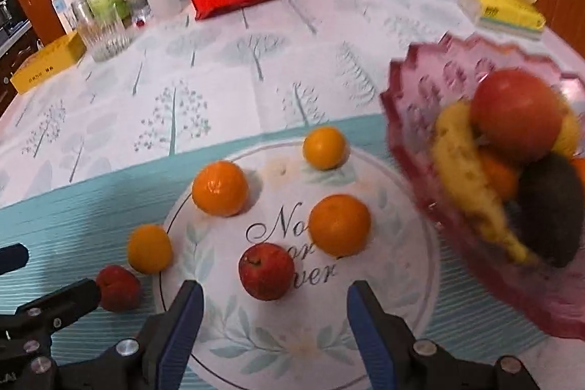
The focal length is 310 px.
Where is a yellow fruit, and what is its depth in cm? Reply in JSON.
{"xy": [150, 246], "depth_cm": 19.5}
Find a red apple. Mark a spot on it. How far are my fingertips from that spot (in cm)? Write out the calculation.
Where the fingertips would meet: pixel (277, 290), depth ≈ 12.9 cm
Red apple: pixel (266, 264), depth ≈ 17.7 cm
Ahead = object depth − fingertip depth = 17.7 − 12.9 = 4.8 cm
Right of the fingertips ≈ -0.6 cm
Down from the fingertips ≈ -0.2 cm
Distance = √(ahead² + right² + down²) = √(4.8² + (-0.6)² + (-0.2)²) = 4.8 cm
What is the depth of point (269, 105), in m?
0.29
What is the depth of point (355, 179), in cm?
23.2
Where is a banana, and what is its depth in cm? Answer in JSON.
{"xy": [456, 159], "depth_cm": 15.7}
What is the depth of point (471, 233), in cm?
14.7
